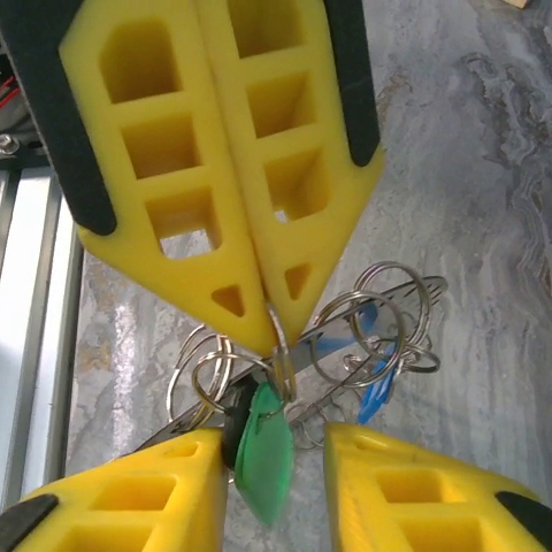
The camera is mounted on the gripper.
Input: What's the camera depth reading for the green key near [268, 461], in centimeters? Answer in a sentence.
Output: I'd say 10 centimetres.
